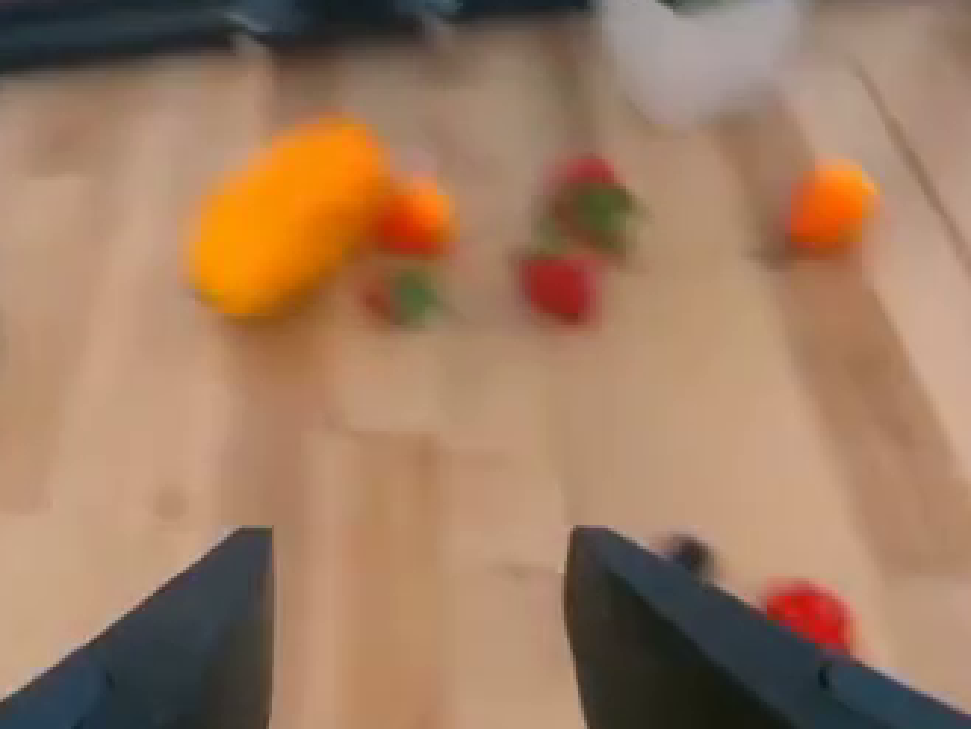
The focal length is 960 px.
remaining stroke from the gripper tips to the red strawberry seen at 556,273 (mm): 272
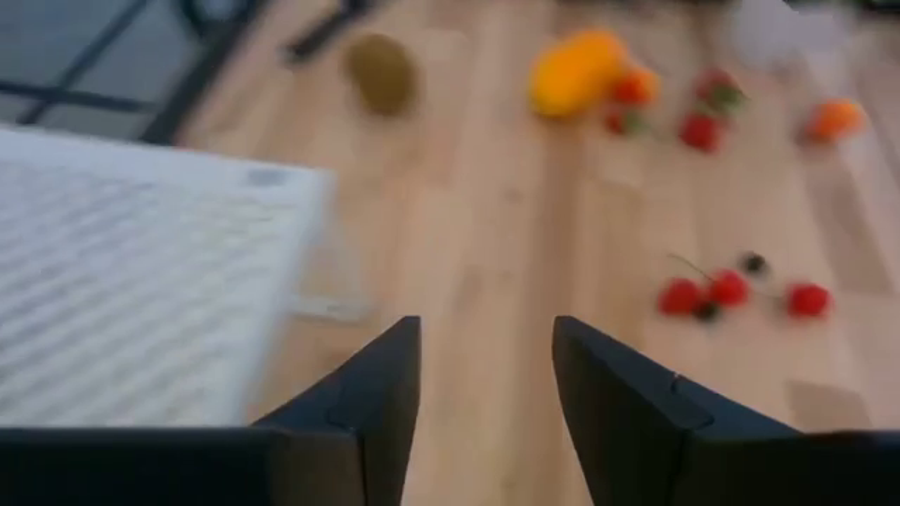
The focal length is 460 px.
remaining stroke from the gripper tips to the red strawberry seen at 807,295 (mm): 176
